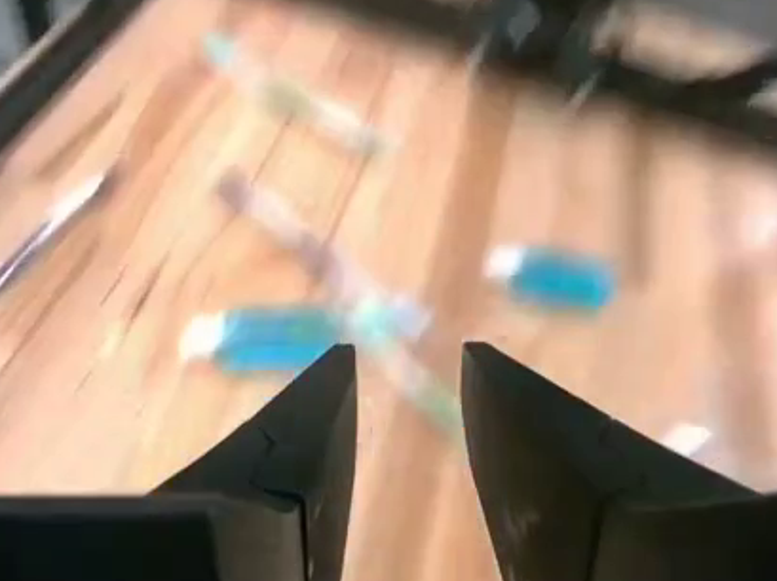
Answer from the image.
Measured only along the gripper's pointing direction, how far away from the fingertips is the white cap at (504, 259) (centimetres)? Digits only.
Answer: 34.1
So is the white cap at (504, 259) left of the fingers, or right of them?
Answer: right
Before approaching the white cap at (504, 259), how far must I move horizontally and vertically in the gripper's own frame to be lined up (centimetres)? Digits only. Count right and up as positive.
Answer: 9.8, -10.4
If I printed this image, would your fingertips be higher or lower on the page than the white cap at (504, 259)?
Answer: lower
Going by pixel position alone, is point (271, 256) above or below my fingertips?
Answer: above
